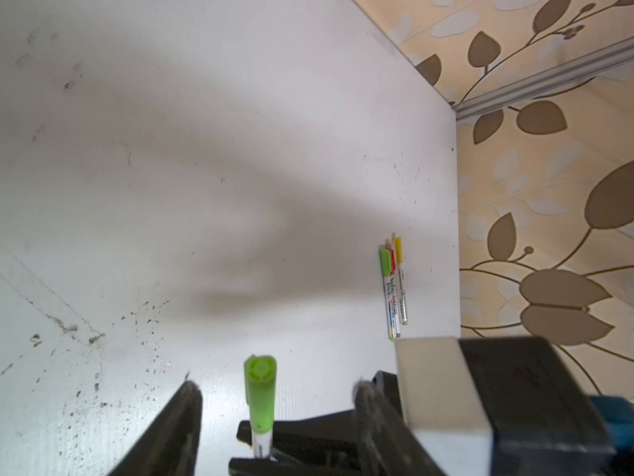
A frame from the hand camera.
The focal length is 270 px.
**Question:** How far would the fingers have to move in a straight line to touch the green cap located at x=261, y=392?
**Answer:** 0.008 meters

